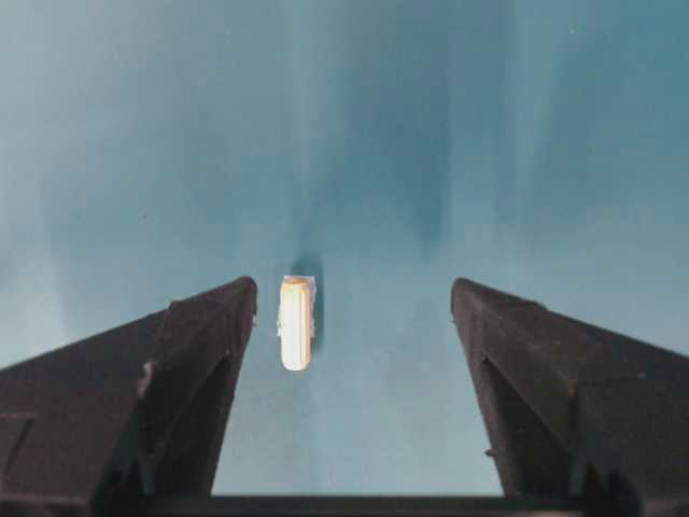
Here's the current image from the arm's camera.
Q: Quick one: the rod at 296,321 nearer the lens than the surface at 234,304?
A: No.
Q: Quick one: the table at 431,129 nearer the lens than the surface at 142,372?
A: No.
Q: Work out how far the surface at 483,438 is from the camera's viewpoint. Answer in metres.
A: 0.188 metres.
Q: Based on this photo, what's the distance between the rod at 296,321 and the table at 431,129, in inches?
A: 2.2 inches.
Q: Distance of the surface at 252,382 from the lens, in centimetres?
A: 18.3 centimetres.
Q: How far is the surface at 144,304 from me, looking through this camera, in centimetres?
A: 17.7 centimetres.
